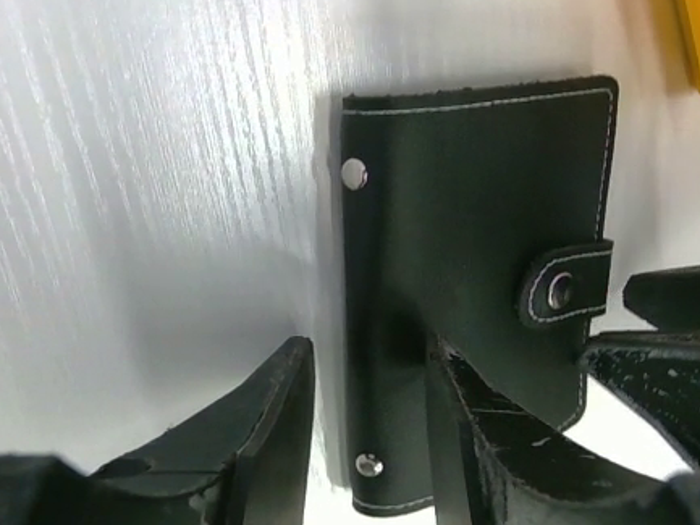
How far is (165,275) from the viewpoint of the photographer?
5.16 inches

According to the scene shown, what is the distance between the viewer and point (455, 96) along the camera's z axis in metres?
0.14

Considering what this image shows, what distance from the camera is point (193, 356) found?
0.453ft

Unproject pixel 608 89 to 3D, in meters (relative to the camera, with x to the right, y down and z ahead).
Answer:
(0.066, -0.044, 0.160)

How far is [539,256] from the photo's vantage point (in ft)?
0.53

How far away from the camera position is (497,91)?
144mm

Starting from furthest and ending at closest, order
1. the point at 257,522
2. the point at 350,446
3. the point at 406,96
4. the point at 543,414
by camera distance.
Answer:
the point at 543,414
the point at 350,446
the point at 406,96
the point at 257,522

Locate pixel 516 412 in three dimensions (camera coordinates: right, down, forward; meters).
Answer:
(0.025, 0.023, 0.095)

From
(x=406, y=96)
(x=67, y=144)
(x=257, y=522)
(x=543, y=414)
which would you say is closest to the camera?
(x=257, y=522)

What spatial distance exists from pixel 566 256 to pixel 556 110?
1.46 inches

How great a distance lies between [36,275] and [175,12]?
5.6 centimetres

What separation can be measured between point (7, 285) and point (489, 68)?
12.0 cm

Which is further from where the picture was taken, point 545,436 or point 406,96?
point 406,96

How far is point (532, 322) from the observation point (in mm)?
164

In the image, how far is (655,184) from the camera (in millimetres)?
204

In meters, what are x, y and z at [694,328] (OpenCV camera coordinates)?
(0.107, 0.021, 0.193)

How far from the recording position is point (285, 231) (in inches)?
5.59

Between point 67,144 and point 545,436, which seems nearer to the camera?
point 545,436

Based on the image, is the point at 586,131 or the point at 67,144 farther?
the point at 586,131

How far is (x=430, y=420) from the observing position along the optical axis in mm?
128

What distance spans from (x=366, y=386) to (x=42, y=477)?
0.389ft

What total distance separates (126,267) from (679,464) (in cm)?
24.0

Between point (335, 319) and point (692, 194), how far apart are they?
14.2 cm
